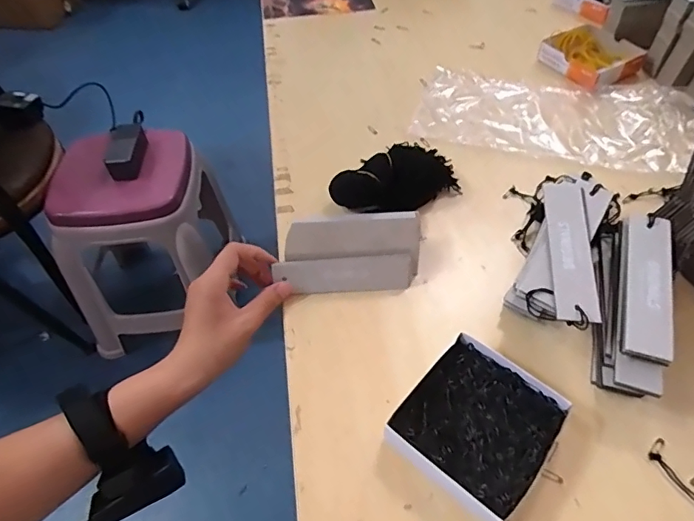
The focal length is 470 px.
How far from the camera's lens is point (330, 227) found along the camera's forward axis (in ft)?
1.512

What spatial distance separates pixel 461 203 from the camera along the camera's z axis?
52.3cm

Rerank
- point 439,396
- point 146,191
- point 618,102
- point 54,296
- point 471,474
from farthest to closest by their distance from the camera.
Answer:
point 54,296 > point 146,191 > point 618,102 > point 439,396 > point 471,474

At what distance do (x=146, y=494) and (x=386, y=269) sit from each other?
0.907 ft

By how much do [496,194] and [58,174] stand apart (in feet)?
3.115

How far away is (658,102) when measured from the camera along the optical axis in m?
0.598

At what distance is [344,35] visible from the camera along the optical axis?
76.2cm

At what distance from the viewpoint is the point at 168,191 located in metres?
1.018

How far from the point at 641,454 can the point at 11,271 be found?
163.8 centimetres

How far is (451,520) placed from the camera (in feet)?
1.064

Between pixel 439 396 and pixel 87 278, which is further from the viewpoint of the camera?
pixel 87 278

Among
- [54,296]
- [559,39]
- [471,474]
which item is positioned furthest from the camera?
[54,296]

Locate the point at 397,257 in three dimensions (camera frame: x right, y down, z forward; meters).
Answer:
(0.047, -0.003, 0.437)

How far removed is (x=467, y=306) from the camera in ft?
1.430

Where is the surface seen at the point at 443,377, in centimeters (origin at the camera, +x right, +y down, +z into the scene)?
(7.6, 9.2, 37.4)

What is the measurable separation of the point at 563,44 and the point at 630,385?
21.11 inches

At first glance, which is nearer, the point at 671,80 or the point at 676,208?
the point at 676,208

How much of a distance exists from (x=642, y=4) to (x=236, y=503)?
114.7cm

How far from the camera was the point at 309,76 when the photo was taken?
67.5cm

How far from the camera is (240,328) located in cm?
41.0

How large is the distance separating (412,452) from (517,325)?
0.158 m

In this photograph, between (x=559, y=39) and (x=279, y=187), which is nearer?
(x=279, y=187)

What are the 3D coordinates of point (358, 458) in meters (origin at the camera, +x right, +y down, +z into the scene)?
(0.008, 0.146, 0.352)
